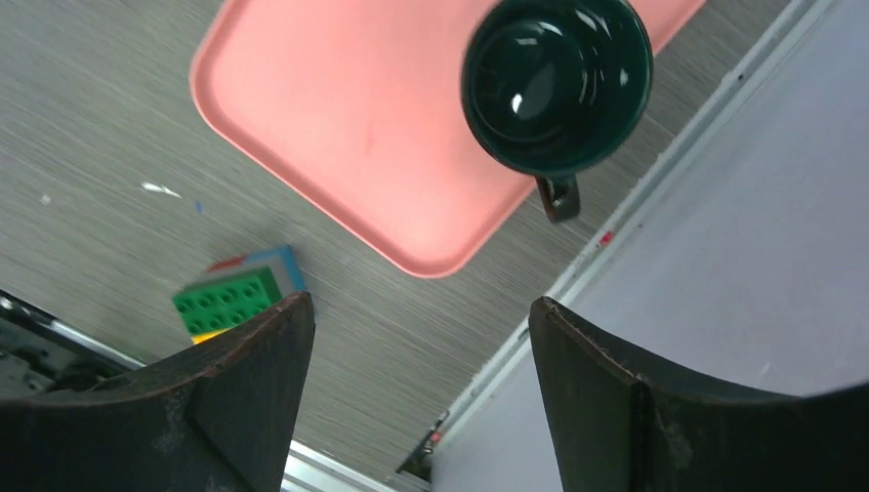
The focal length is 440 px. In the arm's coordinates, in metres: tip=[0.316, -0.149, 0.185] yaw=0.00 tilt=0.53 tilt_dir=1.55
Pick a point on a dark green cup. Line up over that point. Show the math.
Dark green cup: at (555, 82)
Spot straight below the gripper: (421, 193)
Gap right in the picture ≈ 0.078 m
Gap up in the picture ≈ 0.073 m
Picture right, in the arm's axes = (cos(yaw), sin(yaw)) = (cos(0.00), sin(0.00)) = (1.000, 0.000)
Picture up, in the arm's axes = (-sin(yaw), cos(yaw)) = (0.000, 1.000)
Move = gap right × picture right + gap up × picture up = 0.078 × (1.000, 0.000) + 0.073 × (0.000, 1.000) = (0.078, 0.073) m
Target = tip + move = (0.316, -0.149) + (0.078, 0.073) = (0.394, -0.076) m
Distance to move = √(0.078² + 0.073²) = 0.107 m
Lined up before moving (within 0.02 m)? 0.107 ≥ 0.02, so no
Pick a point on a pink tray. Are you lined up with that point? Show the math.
Pink tray: at (359, 123)
Spot straight below the gripper: (421, 193)
Gap right in the picture ≈ -0.042 m
Gap up in the picture ≈ 0.048 m
Picture right, in the arm's axes = (cos(yaw), sin(yaw)) = (cos(0.00), sin(0.00)) = (1.000, 0.000)
Picture up, in the arm's axes = (-sin(yaw), cos(yaw)) = (0.000, 1.000)
Move = gap right × picture right + gap up × picture up = -0.042 × (1.000, 0.000) + 0.048 × (0.000, 1.000) = (-0.042, 0.048) m
Target = tip + move = (0.316, -0.149) + (-0.042, 0.048) = (0.274, -0.101) m
Distance to move = √((-0.042)² + 0.048²) = 0.064 m
Lined up (within 0.02 m)? 0.064 ≥ 0.02, so no
